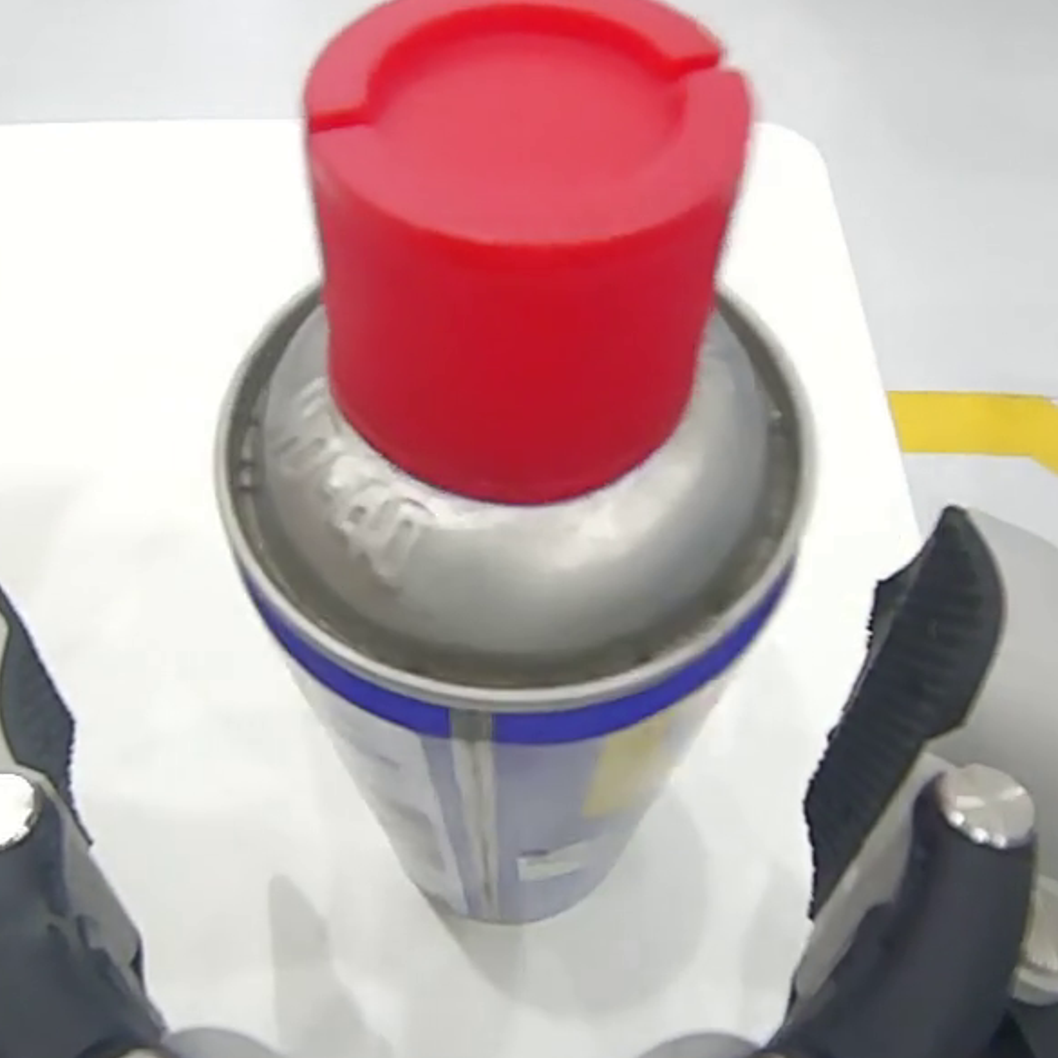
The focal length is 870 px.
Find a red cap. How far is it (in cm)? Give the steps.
Pixel: (527, 156)
Edges: (321, 239), (722, 239)
Span in the image = 722 - 321 = 401 px
True span ~ 2.8 cm
Depth = focal length * true span / span in the image = 870 * 2.8 / 401 = 6.1 cm
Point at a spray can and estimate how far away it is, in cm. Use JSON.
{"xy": [518, 474], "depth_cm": 7.0}
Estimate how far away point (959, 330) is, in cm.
114.2
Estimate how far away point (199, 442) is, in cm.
28.5
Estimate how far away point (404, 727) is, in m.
0.083
